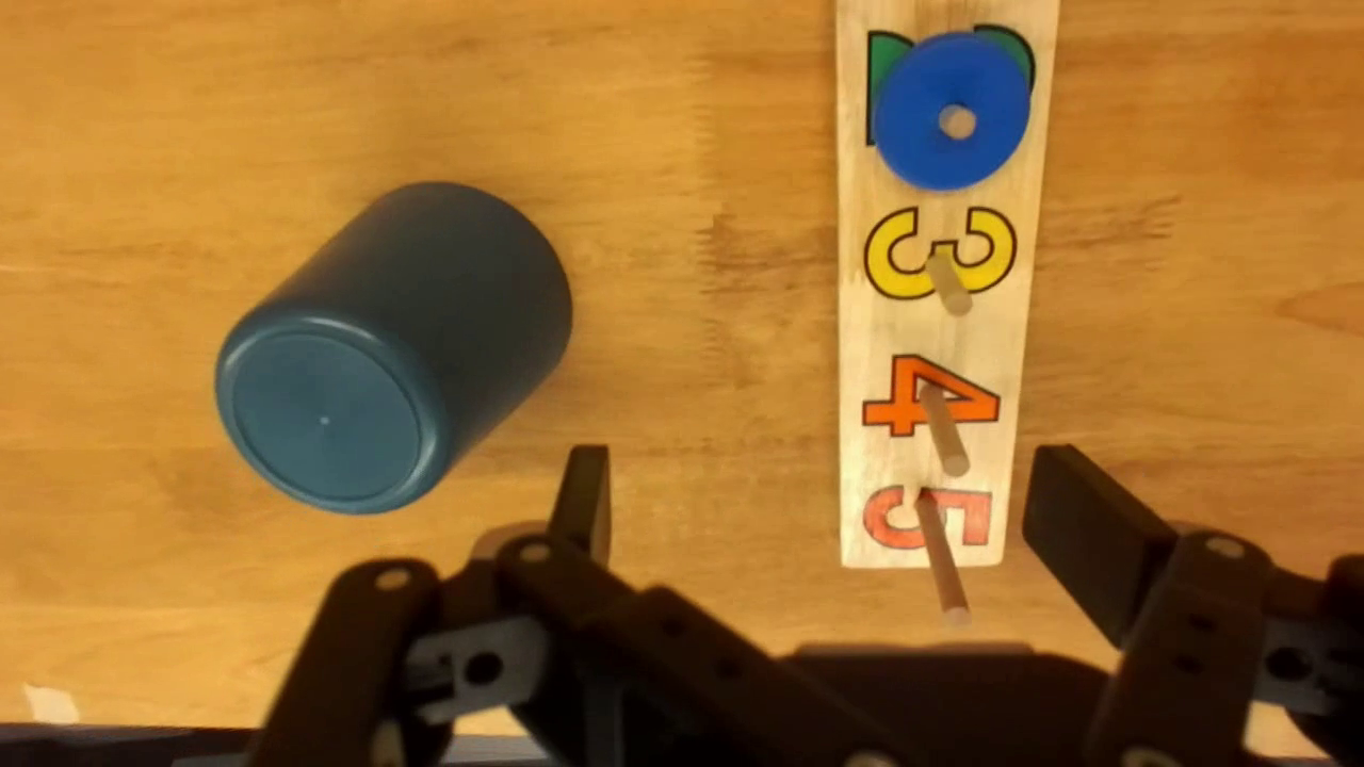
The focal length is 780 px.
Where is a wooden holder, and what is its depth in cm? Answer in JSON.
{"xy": [906, 328], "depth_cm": 23.8}
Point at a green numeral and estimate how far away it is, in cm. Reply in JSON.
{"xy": [882, 59], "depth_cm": 20.6}
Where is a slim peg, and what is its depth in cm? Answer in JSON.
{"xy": [943, 431], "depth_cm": 24.3}
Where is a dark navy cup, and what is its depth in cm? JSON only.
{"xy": [426, 297], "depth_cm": 18.8}
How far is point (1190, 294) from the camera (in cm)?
22.7
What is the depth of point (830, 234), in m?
0.231
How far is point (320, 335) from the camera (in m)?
0.167
